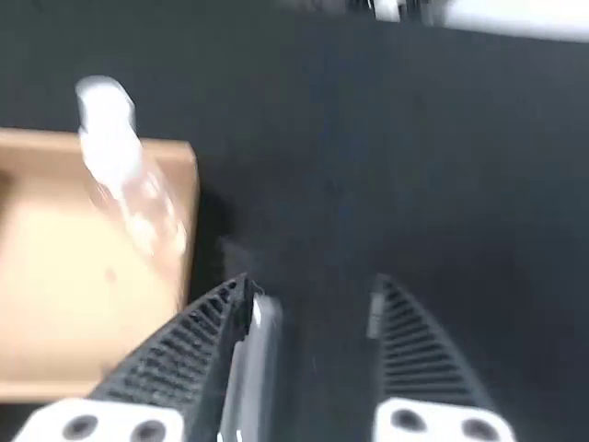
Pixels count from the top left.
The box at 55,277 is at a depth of 27.5 centimetres.
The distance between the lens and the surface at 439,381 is 8.4 centimetres.
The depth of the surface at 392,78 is 34.6 centimetres.
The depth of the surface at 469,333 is 27.9 centimetres.
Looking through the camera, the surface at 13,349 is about 25.8 centimetres away.
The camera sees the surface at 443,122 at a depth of 33.7 centimetres.
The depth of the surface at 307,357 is 26.8 centimetres.
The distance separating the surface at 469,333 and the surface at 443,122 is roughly 16.5 centimetres.
